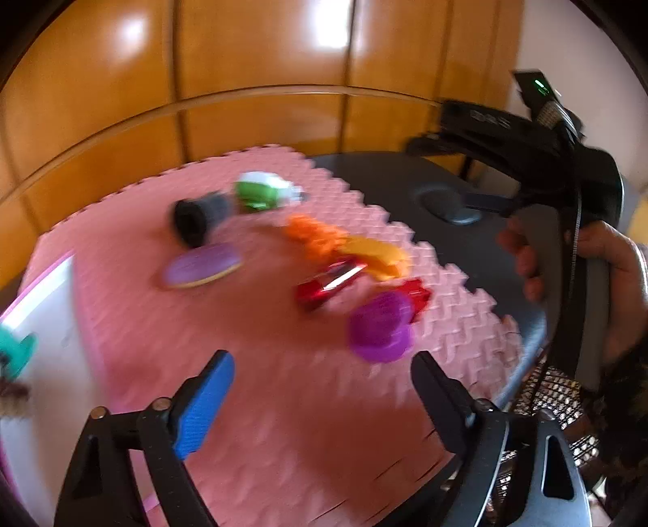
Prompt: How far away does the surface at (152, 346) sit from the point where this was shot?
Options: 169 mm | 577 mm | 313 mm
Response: 169 mm

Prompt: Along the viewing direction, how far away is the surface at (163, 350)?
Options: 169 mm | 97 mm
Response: 169 mm

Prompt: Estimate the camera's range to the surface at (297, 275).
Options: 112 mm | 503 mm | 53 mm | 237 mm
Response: 237 mm

